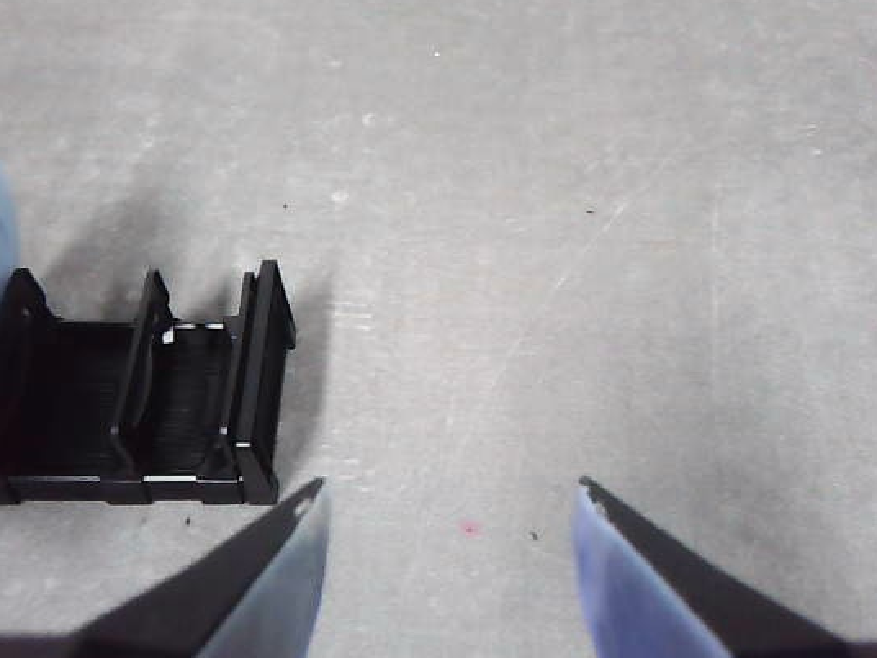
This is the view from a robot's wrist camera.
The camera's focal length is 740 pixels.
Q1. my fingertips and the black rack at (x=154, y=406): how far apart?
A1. The black rack lies roughly 35.6 centimetres from the fingertips.

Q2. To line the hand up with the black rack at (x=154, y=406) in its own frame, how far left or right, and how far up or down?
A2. The alignment correction needed for the black rack at (x=154, y=406) in gripper coordinates is 17.7 centimetres to the left and 11.6 centimetres down.

